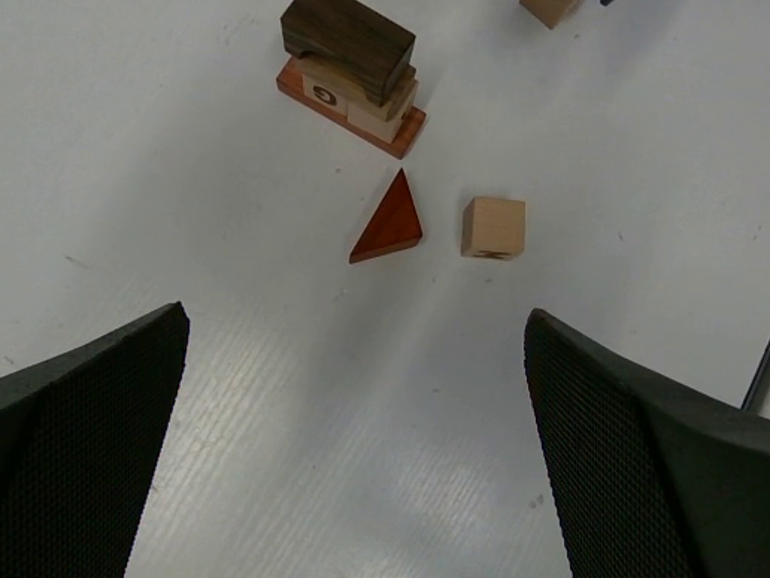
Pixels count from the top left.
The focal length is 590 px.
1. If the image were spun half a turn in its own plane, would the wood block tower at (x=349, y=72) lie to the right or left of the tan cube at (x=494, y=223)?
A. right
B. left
A. right
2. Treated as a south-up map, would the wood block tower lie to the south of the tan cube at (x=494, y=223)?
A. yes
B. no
A. yes
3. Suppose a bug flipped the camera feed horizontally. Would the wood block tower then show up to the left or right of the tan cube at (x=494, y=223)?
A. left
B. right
B. right
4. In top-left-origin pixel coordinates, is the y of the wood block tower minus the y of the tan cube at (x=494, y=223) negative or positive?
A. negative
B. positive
A. negative
